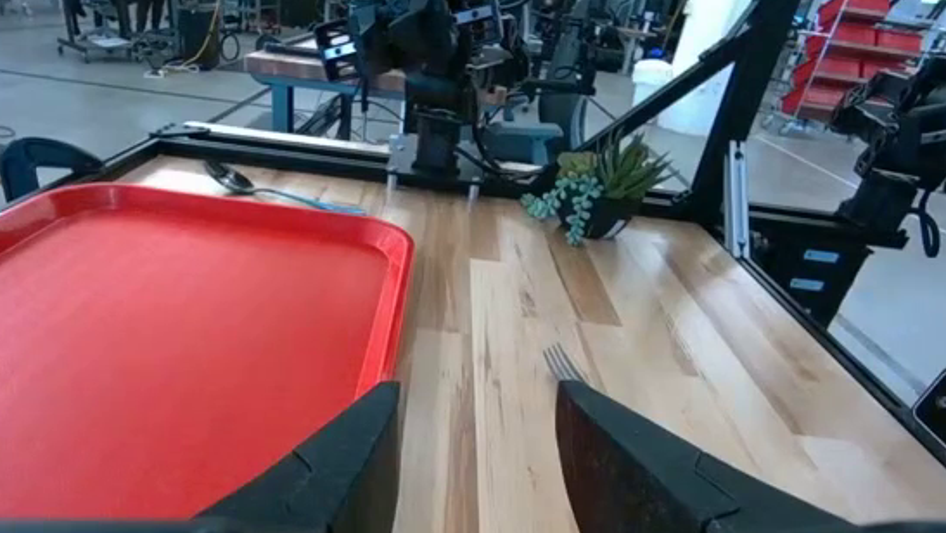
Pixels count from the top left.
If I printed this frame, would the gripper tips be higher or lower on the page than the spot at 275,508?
The gripper tips are higher in the frame.
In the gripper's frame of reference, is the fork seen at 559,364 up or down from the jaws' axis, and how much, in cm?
The TCP, moving up or down in the tool frame to center on the fork seen at 559,364, needs to go 12.9 centimeters down.
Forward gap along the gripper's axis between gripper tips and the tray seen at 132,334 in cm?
26.7 centimeters along the approach axis.
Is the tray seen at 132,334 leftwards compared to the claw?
Yes.
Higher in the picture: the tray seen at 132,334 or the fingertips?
The tray seen at 132,334 is higher in the picture.
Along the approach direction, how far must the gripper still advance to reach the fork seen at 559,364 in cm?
Looks like 29.2 centimeters.
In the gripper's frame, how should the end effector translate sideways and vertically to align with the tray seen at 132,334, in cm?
Move 22.5 centimeters to the left and 9.5 centimeters down.
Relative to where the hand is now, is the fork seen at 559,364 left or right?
I'm going with right.
